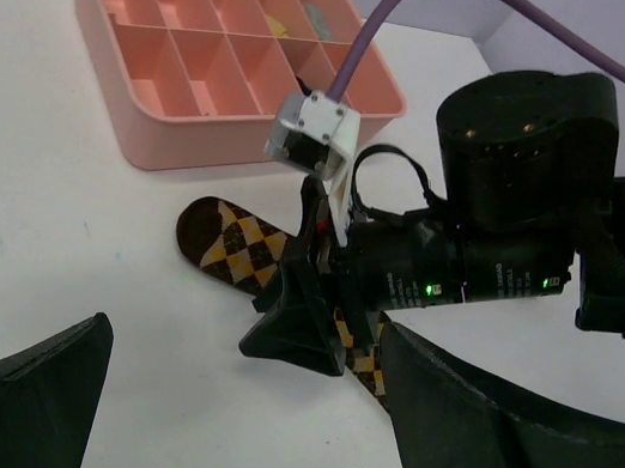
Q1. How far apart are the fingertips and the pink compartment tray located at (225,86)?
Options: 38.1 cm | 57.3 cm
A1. 38.1 cm

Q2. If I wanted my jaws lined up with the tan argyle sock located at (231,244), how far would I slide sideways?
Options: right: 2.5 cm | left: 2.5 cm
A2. left: 2.5 cm

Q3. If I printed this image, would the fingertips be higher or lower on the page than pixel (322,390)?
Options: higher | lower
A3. higher

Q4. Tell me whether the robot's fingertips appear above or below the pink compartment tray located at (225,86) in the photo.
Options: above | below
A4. below

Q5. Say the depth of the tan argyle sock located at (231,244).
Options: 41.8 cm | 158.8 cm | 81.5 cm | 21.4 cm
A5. 41.8 cm

